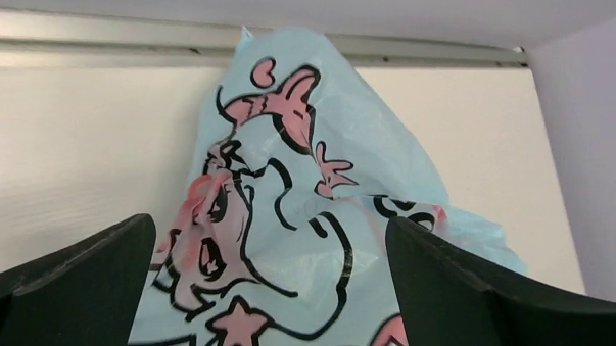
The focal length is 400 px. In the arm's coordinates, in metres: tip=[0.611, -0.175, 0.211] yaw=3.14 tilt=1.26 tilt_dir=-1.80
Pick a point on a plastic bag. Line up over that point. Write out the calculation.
Plastic bag: at (270, 311)
Spot straight below the gripper: (201, 242)
Offset right in the image ≈ 0.025 m
Offset up in the image ≈ -0.032 m
Image right, in the arm's axes = (cos(yaw), sin(yaw)) = (cos(3.14), sin(3.14)) = (-1.000, 0.002)
Image up, in the arm's axes = (-sin(yaw), cos(yaw)) = (-0.002, -1.000)
Move = offset right * image right + offset up * image up = 0.025 * (-1.000, 0.002) + (-0.032) * (-0.002, -1.000) = (-0.025, 0.032) m
Target = tip + move = (0.611, -0.175) + (-0.025, 0.032) = (0.586, -0.143) m
Length of the move = sqrt((-0.025)^2 + 0.032^2) = 0.041 m
Lined up before moving (within 0.02 m)? 0.041 >= 0.02, so no
